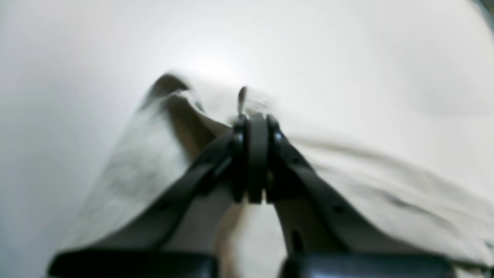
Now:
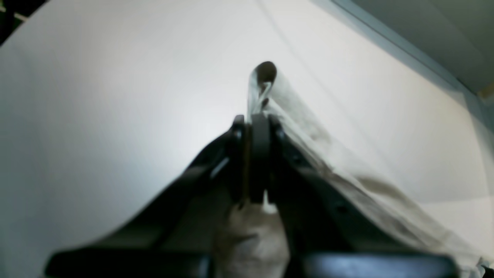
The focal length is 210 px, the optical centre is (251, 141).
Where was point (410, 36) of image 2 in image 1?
out of view
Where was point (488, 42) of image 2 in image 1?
out of view
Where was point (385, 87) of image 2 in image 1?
out of view
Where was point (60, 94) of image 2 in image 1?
out of view
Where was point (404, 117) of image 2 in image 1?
[442, 18]
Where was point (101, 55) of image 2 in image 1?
out of view
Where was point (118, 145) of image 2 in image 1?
[48, 33]
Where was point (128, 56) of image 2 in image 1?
out of view
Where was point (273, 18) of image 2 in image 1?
out of view
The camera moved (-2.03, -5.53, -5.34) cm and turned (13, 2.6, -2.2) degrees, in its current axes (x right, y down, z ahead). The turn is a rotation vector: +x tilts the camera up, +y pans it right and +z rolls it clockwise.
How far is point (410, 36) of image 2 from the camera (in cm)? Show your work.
Match in image 1: out of view, so can't triangulate
Depth by eye ≈ 57.4 cm
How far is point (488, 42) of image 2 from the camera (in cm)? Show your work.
Match in image 1: out of view, so can't triangulate
Depth by eye ≈ 53.3 cm
